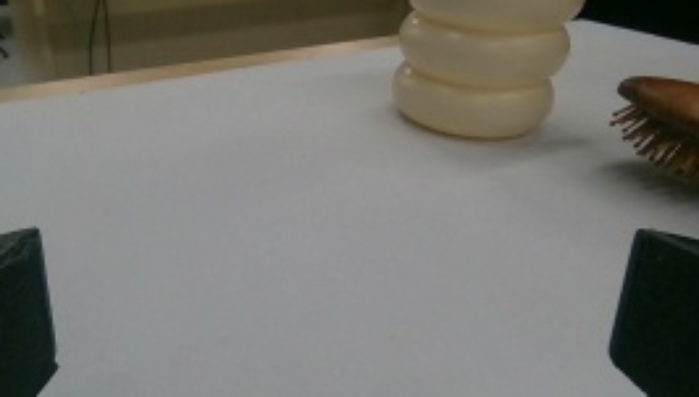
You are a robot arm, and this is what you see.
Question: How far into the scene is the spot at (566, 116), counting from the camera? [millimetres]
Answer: 435 mm

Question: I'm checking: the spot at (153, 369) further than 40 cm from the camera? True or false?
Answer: false

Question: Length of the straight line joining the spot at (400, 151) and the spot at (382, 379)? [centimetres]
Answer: 19.3 cm

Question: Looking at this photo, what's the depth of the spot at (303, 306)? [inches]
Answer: 8.6 in

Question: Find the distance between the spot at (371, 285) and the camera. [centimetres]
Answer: 23.5 cm

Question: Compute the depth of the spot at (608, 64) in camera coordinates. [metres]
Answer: 0.565 m

